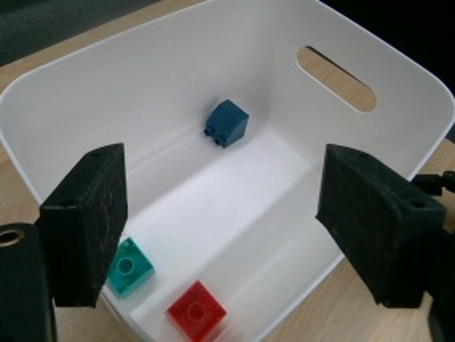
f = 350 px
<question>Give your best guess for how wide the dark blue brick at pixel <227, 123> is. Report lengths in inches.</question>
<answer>1.6 inches</answer>
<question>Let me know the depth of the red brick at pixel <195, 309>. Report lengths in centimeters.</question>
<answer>I'd estimate 25.6 centimeters.</answer>
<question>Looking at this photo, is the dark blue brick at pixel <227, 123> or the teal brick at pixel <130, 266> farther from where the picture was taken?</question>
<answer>The dark blue brick, I'd say.</answer>
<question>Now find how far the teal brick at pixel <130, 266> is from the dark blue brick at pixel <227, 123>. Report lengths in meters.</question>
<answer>roughly 0.165 meters</answer>
